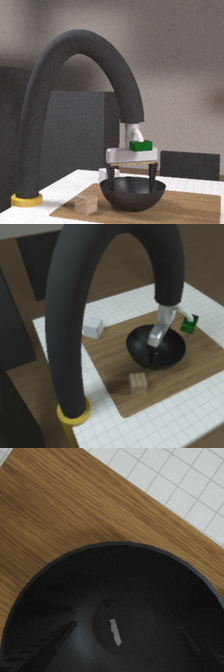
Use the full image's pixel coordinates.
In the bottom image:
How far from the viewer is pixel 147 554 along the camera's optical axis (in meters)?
0.12

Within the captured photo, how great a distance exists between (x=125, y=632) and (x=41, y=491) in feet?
0.67

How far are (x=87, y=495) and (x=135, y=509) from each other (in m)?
0.06

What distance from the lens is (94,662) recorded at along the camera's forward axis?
6.67 inches

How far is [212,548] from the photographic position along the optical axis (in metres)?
0.15

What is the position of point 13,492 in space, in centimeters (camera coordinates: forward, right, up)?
(19.4, -11.9, 8.3)

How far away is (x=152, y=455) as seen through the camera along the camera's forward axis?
0.17 m

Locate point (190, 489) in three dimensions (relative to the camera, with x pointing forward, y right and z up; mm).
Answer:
(160, 96, 86)

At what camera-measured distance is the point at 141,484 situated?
0.17 metres

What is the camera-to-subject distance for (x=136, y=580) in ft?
0.52

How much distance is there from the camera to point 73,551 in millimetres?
114

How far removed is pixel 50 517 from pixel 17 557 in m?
0.07

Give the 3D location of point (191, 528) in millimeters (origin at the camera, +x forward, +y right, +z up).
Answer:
(159, 97, 39)

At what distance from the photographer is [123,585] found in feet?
0.55

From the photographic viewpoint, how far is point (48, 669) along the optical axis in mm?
150
